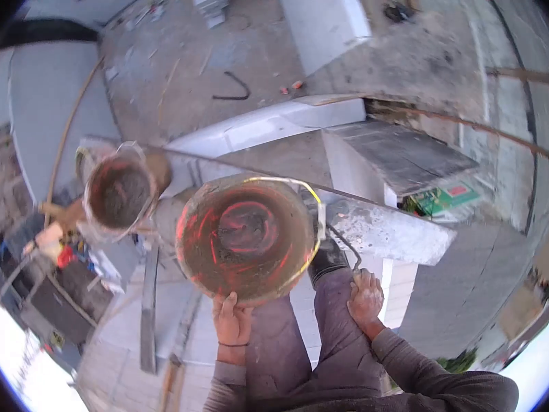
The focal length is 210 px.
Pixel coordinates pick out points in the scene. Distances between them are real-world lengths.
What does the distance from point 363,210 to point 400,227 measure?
0.946ft

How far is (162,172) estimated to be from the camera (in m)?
0.757

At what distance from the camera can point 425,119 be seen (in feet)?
1.813

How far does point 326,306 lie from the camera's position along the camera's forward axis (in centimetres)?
57.1

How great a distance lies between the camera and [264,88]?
226.5cm

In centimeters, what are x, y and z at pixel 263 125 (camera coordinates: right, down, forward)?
(-4.8, -33.0, 82.8)

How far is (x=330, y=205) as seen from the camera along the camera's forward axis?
0.927 meters

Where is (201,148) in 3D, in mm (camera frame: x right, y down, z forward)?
(-323, -251, 868)

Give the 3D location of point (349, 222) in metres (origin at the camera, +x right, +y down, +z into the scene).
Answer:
(0.371, 0.083, 1.000)

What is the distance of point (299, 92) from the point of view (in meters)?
2.320

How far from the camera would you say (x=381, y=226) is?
997 mm

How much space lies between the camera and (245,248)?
0.620 metres

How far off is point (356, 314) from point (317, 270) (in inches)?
9.95

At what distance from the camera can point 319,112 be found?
0.794 metres
